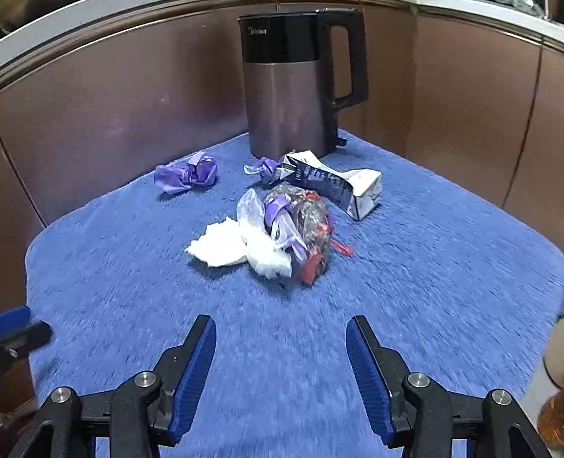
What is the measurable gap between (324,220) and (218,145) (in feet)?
1.091

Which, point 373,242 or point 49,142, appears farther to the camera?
point 49,142

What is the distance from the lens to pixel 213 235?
32.5 centimetres

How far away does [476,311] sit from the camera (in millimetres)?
226

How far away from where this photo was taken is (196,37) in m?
0.431

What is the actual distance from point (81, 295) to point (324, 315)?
27.5 centimetres

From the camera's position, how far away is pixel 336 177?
0.356 metres

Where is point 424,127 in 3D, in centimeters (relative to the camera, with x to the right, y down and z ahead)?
(53.3, -38.5, 97.7)

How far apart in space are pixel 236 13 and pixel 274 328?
0.540 meters

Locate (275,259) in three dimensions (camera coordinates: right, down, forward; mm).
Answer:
(-6, 28, 265)

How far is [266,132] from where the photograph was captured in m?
0.448

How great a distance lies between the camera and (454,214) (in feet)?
1.097

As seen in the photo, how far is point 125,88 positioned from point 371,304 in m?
0.477

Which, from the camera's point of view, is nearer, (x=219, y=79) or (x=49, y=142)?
(x=49, y=142)

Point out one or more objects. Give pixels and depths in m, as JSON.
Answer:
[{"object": "torn black-and-white carton", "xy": [337, 184], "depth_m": 0.358}, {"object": "white crumpled tissue", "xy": [219, 244], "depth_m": 0.310}, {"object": "smaller purple scrap", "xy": [262, 168], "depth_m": 0.392}, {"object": "purple wrapper", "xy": [188, 173], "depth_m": 0.412}, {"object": "blue towel-covered table", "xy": [418, 256], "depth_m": 0.288}]

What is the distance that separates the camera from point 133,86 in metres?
0.409

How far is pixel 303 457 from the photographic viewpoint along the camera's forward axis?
0.156m

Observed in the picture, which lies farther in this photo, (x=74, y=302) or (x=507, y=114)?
(x=507, y=114)
